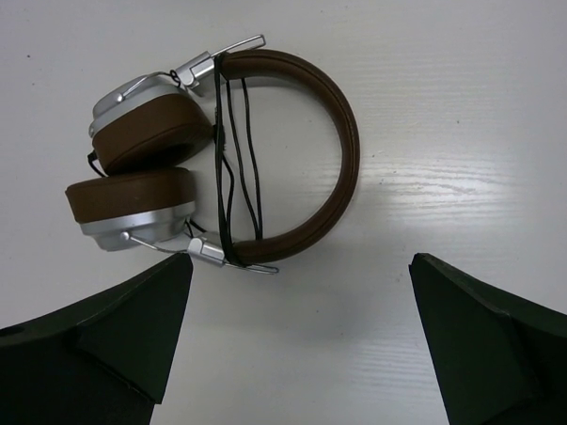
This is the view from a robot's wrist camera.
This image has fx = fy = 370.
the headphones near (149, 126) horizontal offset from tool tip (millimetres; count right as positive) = -91
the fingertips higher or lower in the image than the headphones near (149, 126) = lower
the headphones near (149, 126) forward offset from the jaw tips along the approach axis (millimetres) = 99
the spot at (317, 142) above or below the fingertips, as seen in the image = above
